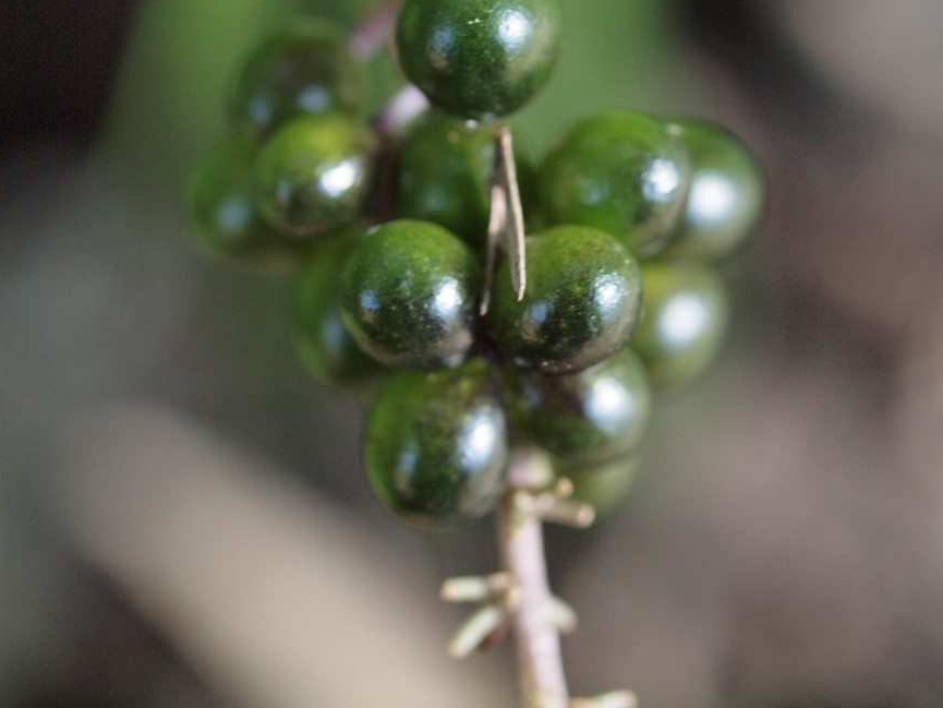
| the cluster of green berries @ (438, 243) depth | 10 cm |
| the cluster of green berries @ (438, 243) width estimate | 3 cm |
